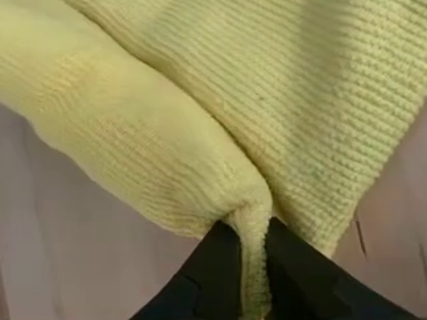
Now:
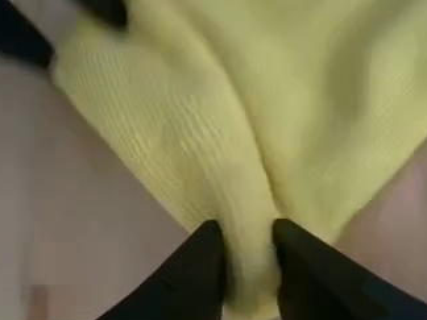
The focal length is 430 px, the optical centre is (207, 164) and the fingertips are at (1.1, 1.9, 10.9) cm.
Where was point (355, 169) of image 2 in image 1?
[355, 138]
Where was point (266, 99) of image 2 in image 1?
[233, 84]
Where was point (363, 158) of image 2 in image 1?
[362, 123]
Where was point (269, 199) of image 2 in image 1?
[266, 193]
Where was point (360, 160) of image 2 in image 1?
[359, 126]
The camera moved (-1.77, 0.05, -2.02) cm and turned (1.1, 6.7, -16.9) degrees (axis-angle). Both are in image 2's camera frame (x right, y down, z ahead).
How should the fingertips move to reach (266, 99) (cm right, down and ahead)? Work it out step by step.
Match in image 1: (233, 84)
Lens distortion: small
Corrected for the turn = (233, 84) rotated by (-1.1, -6.7, 16.9) degrees = (204, 96)
Shift in x = 204 − 266 = -62 px
Pixels from centre = 204 − 207 = -3 px
Depth = (focal length × move right − pixels from centre × move ahead) ÷ shift = (430 × (-1.77) − (-3) × (-2.02)) ÷ (-62) = (-761.1 − 6.06) ÷ (-62) = -767.16 ÷ (-62) = 12.4 cm
Right of the camera = (x − centre x) × depth ÷ focal length = (266 − 207) × 12.4 ÷ 430 = 1.7 cm
Down from the camera = (y − centre y) × depth ÷ focal length = (99 − 164) × 12.4 ÷ 430 = -1.9 cm
Offset = (right, down, depth) − fingertips = (1.7, -1.9, 12.4) − (1.1, 1.9, 10.9) = (0.6, -3.8, 1.5) cm
Would closing now pinch that exact spot? no
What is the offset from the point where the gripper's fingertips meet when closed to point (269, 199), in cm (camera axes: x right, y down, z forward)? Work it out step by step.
Match in image 1: (266, 193)
Lens distortion: small
Corrected for the turn = (266, 193) rotated by (-1.1, -6.7, 16.9) degrees = (204, 209)
Shift in x = 204 − 269 = -65 px
Pixels from centre = 204 − 207 = -3 px
Depth = (focal length × move right − pixels from centre × move ahead) ÷ shift = (430 × (-1.77) − (-3) × (-2.02)) ÷ (-65) = (-761.1 − 6.06) ÷ (-65) = -767.16 ÷ (-65) = 11.8 cm
Right of the camera = (x − centre x) × depth ÷ focal length = (269 − 207) × 11.8 ÷ 430 = 1.7 cm
Down from the camera = (y − centre y) × depth ÷ focal length = (199 − 164) × 11.8 ÷ 430 = 1.0 cm
Offset = (right, down, depth) − fingertips = (1.7, 1.0, 11.8) − (1.1, 1.9, 10.9) = (0.6, -0.9, 0.9) cm
Would closing now pinch that exact spot? maybe
